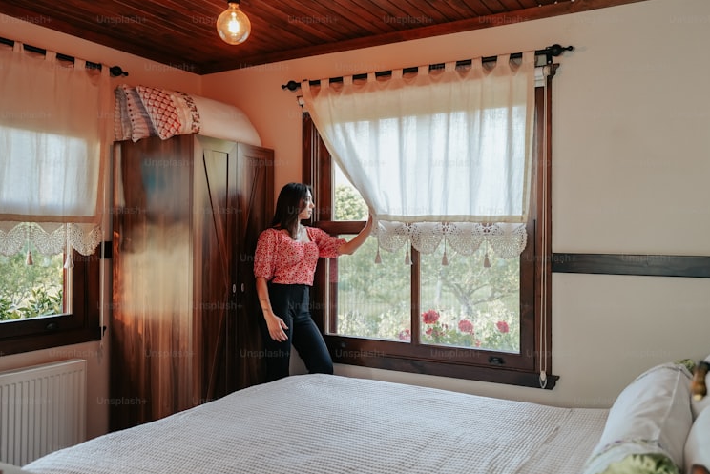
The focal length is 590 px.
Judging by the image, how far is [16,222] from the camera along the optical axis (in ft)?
10.2

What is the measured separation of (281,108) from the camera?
400 centimetres

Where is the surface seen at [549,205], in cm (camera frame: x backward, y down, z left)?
(-313, -17, -103)

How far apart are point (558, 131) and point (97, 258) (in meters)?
2.78

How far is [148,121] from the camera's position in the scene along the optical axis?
3.49 metres

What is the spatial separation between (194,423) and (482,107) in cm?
213

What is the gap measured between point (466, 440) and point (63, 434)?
2363 mm

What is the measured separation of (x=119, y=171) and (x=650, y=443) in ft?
10.6

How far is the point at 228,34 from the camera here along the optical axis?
88.2 inches

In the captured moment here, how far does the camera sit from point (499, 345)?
3300mm

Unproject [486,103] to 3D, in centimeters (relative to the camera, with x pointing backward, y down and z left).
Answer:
(-319, -72, -71)

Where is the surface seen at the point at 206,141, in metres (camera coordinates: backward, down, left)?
(-3.48, -0.56, 0.87)

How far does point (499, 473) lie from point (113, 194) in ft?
9.27

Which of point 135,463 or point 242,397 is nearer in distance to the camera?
point 135,463

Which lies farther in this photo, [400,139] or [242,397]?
[400,139]

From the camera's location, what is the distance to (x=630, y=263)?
2925 millimetres

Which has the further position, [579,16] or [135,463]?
[579,16]

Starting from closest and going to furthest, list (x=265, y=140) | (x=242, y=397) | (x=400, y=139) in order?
(x=242, y=397), (x=400, y=139), (x=265, y=140)

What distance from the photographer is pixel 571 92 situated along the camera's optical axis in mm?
3072

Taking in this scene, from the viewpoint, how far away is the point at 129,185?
11.9 feet

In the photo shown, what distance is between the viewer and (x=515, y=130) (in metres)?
3.14

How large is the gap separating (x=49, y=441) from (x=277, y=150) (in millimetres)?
2179

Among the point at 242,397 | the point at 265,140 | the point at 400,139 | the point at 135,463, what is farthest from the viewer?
the point at 265,140
